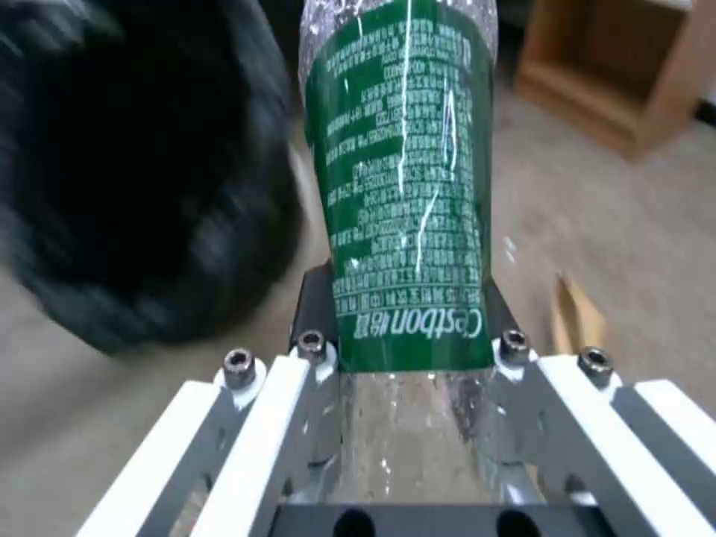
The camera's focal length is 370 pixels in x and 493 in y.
Can you tell how far point [683, 368] is from the camera?
A) 0.280 m
B) 0.069 m
C) 0.566 m
D) 0.139 m
C)
How far does point [695, 36] sit from point [683, 368]?
A) 0.727 m
B) 0.397 m
A)
Can you tell how far point [73, 457] is from the camera?
A) 0.273 m
B) 0.752 m
C) 0.453 m
C)
Where along the depth axis is point [575, 128], counting from the camera?
A) 1.784 m
B) 1.036 m
C) 0.601 m
B)
